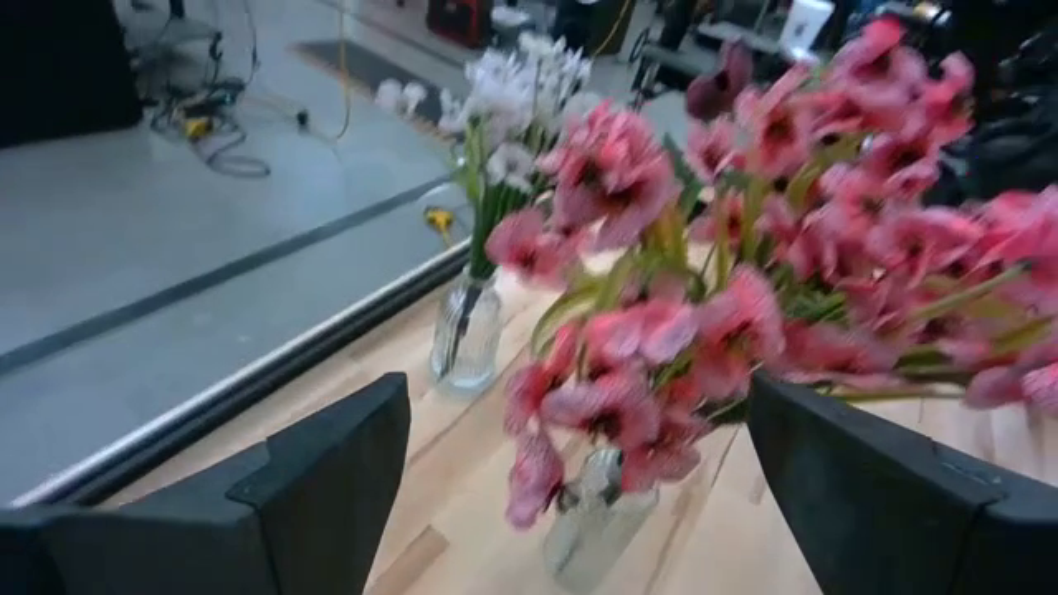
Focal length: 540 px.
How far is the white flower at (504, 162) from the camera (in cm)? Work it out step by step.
True size ≈ 2.9 cm
Edge pixels: (489, 158), (530, 171)
Apparent size = sqrt((530 - 489)^2 + (171 - 158)^2) = 43 px
Distance from the camera = focal length * true size / apparent size = 540 * 2.9 / 43 = 36.4 cm
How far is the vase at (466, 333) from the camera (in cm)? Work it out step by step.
True size ≈ 5.9 cm
Edge pixels: (436, 330), (498, 338)
Apparent size = sqrt((498 - 436)^2 + (338 - 330)^2) = 63 px
Distance from the camera = focal length * true size / apparent size = 540 * 5.9 / 63 = 50.6 cm
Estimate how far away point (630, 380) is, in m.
0.150
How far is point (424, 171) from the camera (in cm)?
251.7
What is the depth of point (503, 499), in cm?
45.0
